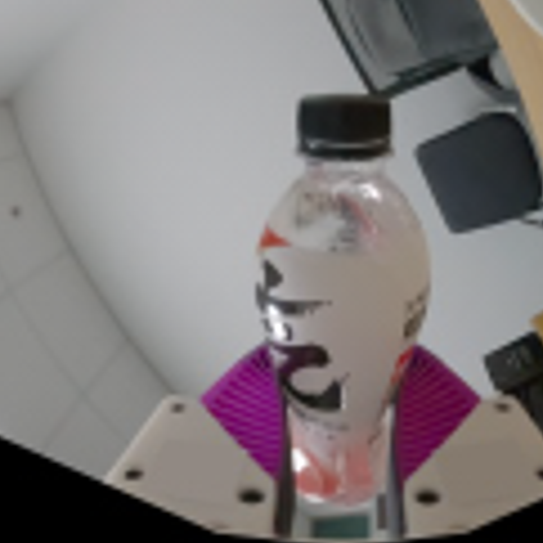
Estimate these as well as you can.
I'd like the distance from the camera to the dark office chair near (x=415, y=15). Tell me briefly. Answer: 0.74m, roughly.
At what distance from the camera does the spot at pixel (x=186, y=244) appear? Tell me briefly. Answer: That's 1.81m.
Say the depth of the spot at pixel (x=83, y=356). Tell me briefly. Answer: Depth: 1.82m.
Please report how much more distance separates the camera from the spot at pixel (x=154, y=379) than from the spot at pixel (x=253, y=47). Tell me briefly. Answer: The spot at pixel (x=154, y=379) is 0.87m farther back.
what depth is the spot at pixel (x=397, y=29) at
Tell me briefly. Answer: 0.80m.
